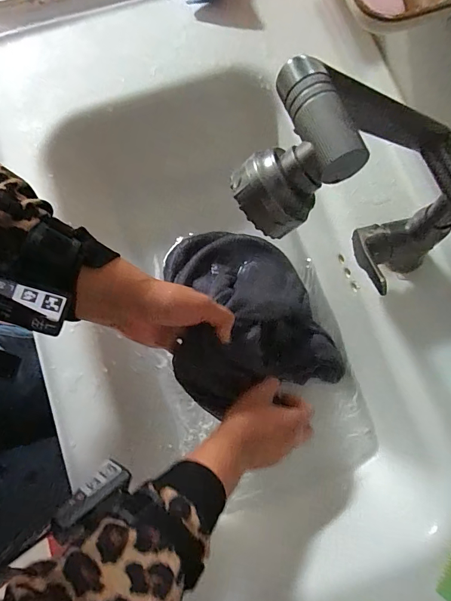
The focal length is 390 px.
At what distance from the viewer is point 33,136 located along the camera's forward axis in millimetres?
515

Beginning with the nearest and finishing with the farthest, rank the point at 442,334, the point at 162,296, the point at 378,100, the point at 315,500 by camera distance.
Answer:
the point at 378,100 < the point at 162,296 < the point at 442,334 < the point at 315,500

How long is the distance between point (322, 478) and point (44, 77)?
641 millimetres

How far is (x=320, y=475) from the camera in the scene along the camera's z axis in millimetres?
500

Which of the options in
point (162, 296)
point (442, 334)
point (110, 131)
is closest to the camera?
point (162, 296)

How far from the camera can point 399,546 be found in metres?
0.420

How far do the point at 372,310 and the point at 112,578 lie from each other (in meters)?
0.371

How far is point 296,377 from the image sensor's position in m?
0.539

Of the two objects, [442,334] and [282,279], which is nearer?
[442,334]

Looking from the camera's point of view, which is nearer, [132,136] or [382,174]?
[382,174]

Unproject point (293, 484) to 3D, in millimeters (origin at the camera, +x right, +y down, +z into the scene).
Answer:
(88, 244, 497)

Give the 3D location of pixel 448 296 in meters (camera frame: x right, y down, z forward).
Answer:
(0.252, -0.002, 0.438)

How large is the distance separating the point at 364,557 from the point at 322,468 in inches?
4.32

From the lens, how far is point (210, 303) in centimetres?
38.1

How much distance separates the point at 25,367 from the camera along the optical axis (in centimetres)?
65.6

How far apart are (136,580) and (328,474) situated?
322 mm

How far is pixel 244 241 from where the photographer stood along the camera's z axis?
573mm

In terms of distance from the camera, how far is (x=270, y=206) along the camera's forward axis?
21.3cm

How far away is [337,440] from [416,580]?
0.564 ft

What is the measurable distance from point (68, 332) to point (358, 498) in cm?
40.5

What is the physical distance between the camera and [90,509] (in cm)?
31.2

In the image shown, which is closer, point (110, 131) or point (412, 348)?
point (412, 348)

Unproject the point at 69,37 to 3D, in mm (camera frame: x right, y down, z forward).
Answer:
(-211, -352, 545)
